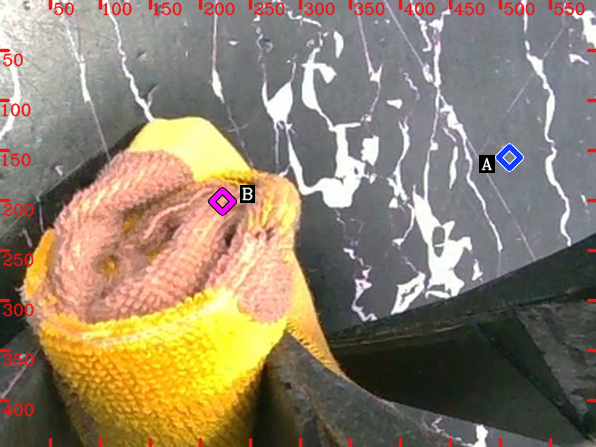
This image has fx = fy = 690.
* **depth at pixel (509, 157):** 24 cm
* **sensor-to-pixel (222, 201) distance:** 12 cm
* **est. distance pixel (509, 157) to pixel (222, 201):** 15 cm
